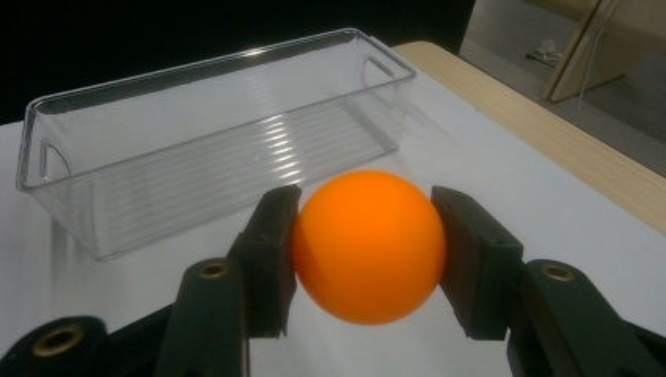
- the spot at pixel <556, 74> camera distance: 148 cm
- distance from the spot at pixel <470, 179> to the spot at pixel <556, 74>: 155 cm
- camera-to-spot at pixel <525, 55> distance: 187 cm
